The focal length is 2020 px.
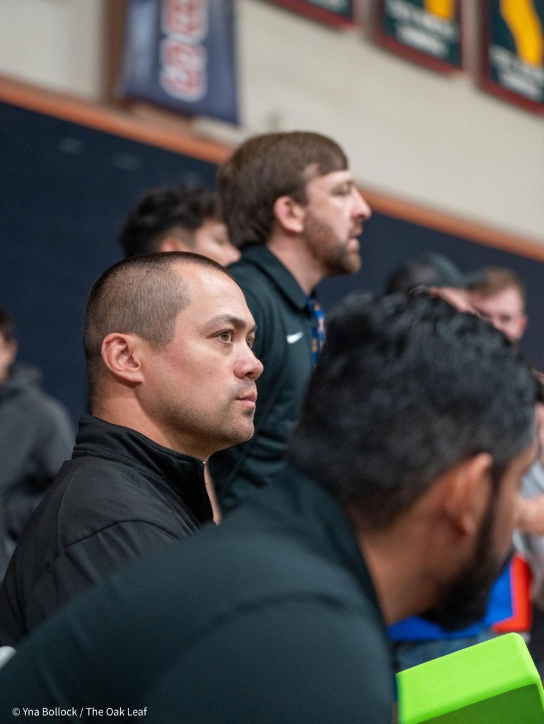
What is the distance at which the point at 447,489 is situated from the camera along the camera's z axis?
5.66ft

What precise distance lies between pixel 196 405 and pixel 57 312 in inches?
192

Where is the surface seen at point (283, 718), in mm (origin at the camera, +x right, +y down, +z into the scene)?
(9, 265, 1501)

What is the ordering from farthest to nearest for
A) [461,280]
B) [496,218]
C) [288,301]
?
[496,218], [461,280], [288,301]

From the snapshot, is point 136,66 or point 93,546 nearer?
point 93,546

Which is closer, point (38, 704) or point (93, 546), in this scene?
point (38, 704)

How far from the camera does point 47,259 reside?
7.99 m

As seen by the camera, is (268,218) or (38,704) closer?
(38,704)

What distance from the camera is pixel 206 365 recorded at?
10.8 feet

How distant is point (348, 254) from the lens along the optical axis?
15.4ft

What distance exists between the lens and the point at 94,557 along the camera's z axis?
241 centimetres

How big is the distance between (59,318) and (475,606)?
632cm

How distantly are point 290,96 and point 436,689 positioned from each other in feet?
26.6

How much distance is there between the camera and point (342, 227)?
4.73 metres

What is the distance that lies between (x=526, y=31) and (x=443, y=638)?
8376 millimetres

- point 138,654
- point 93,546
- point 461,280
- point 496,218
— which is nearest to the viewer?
point 138,654

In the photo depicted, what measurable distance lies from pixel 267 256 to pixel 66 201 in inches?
148

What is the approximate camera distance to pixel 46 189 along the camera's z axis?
8031mm

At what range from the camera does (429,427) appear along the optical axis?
1.72m

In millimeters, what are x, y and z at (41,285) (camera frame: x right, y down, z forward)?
(-905, -303, 7937)

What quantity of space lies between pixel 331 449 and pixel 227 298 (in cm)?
167

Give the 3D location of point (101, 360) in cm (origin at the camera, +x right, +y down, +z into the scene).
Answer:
(-28, 0, 329)

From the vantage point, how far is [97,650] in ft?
5.30
